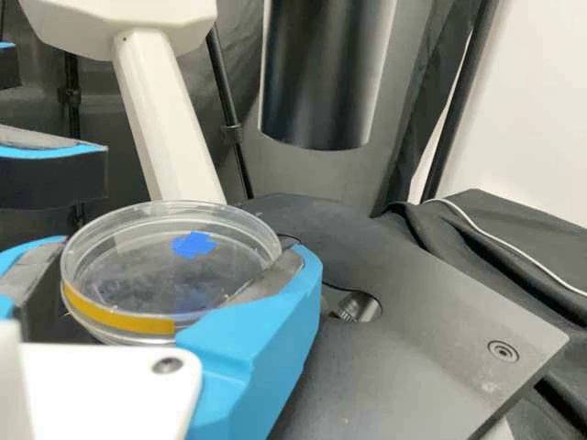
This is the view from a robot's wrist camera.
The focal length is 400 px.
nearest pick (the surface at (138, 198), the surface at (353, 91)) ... The surface at (353, 91).
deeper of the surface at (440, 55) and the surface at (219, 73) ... The surface at (440, 55).
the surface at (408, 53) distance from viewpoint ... 79.3cm.
